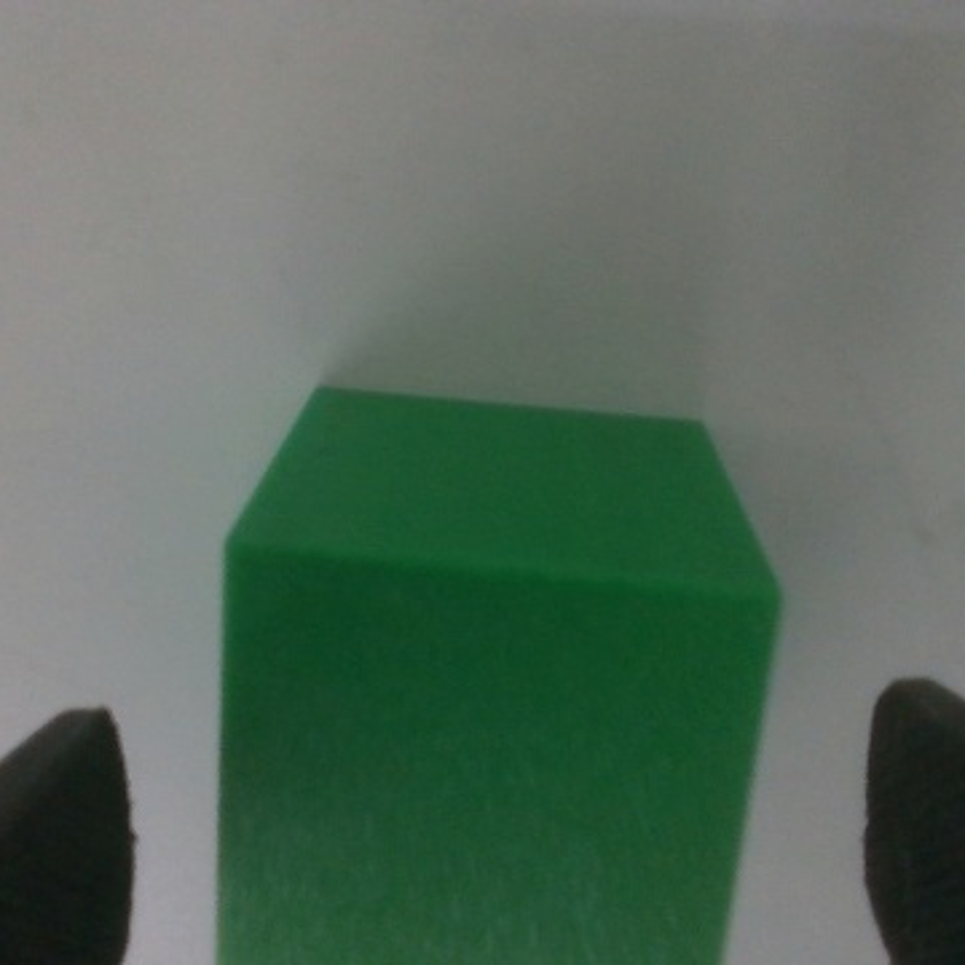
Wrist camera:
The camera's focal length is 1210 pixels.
<question>Which way in the onboard image, up or down, gets the tool pointing at the green cube at (502,591)?</question>
<answer>up</answer>
<question>From the jaws, how far left or right is the green cube at (502,591) in millimetres? A rough figure will do. Positive means left.</question>
<answer>+2</answer>
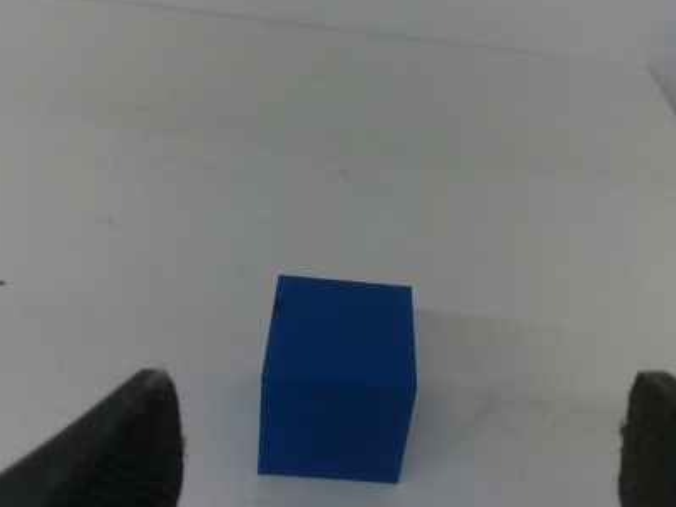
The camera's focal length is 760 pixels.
<question>From the jaws, how far left or right is the blue cube at (338,380) in millimetres? A rough figure will do. Count left as positive.</question>
<answer>+14</answer>
